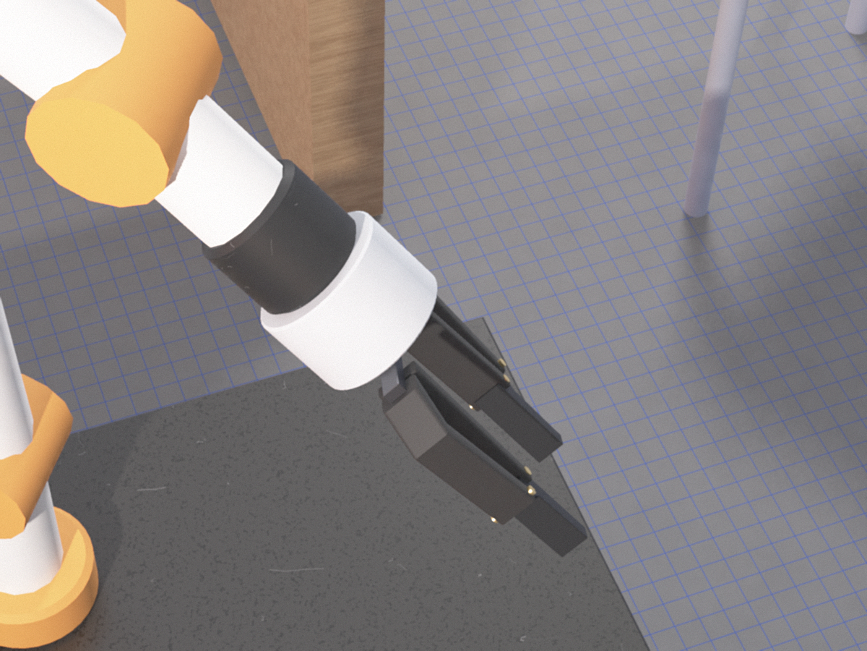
the spot at pixel x=264, y=259 camera range ... 87.3 cm.
measured depth of the spot at pixel x=41, y=532 ... 113.5 cm.
the spot at pixel x=508, y=100 depth ... 246.2 cm.
measured distance the spot at pixel x=839, y=174 to the spot at pixel x=264, y=259 ... 162.9 cm.
